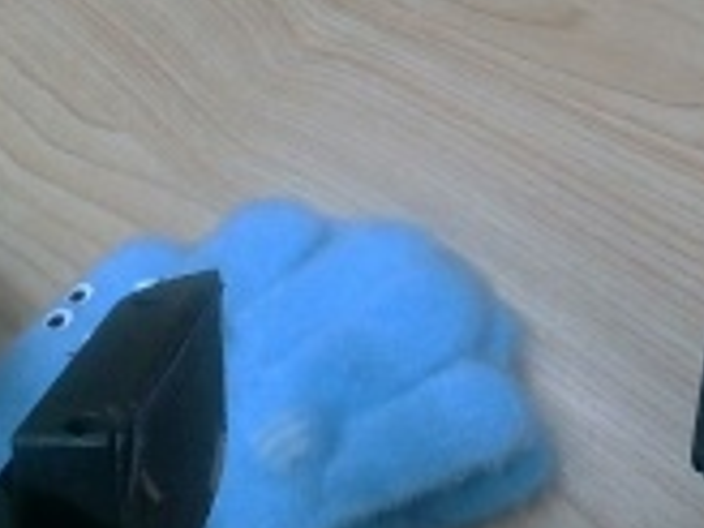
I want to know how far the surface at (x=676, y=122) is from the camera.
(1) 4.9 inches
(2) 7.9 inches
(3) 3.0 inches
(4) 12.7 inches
2
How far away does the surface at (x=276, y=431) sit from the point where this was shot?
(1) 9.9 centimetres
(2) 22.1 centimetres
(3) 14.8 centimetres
3
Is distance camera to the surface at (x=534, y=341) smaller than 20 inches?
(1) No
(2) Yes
2
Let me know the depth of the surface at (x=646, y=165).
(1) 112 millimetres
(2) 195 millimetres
2
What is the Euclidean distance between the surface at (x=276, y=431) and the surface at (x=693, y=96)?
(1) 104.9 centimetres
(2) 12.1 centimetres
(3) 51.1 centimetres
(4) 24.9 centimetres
2
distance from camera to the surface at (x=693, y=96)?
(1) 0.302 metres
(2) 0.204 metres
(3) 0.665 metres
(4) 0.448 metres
2
